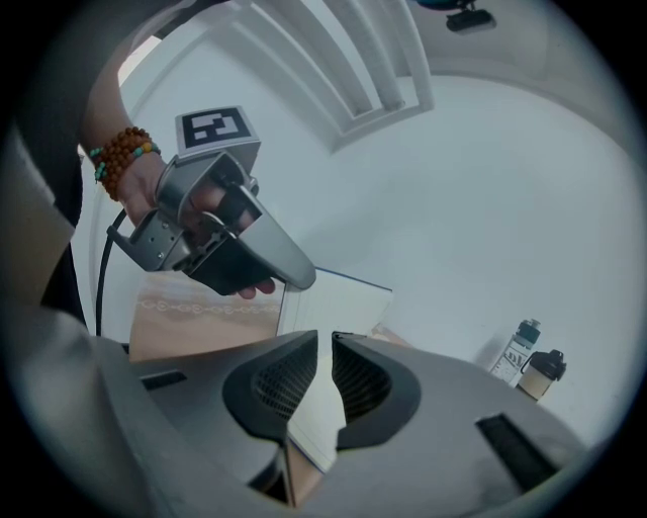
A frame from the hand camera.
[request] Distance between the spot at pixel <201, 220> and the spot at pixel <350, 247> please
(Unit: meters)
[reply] 0.585m
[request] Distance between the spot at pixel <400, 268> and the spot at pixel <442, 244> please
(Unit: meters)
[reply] 0.168m
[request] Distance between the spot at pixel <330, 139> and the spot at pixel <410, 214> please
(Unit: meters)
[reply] 0.720m
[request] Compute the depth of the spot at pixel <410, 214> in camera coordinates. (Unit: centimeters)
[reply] 52.4cm
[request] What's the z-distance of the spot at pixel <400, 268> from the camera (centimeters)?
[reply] 50.7cm
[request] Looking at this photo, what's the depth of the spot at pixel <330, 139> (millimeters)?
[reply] 823mm
